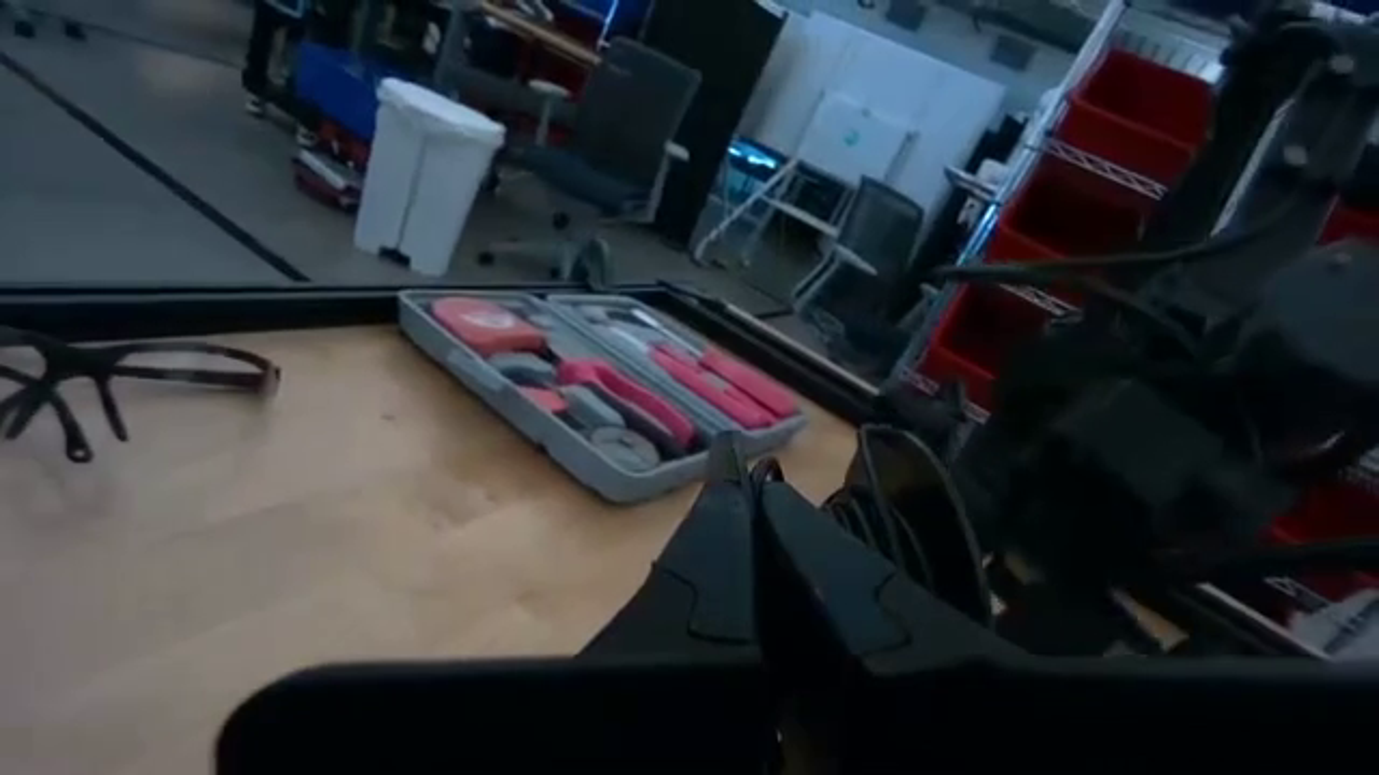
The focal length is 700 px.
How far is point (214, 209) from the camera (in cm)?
235.3
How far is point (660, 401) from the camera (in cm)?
44.9
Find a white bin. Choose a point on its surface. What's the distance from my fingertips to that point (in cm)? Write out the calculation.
Where the fingertips would meet: pixel (758, 515), depth ~ 11.0 cm
White bin: pixel (438, 141), depth ~ 242.1 cm
Ahead = object depth - fingertip depth = 242.1 - 11.0 = 231.1 cm
Right of the fingertips ~ -90.1 cm
Down from the fingertips ~ -90.0 cm
Straight-line distance = sqrt(ahead**2 + right**2 + down**2) = sqrt(231.1**2 + (-90.1)**2 + (-90.0)**2) = 263.9 cm
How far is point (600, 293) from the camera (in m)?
0.604
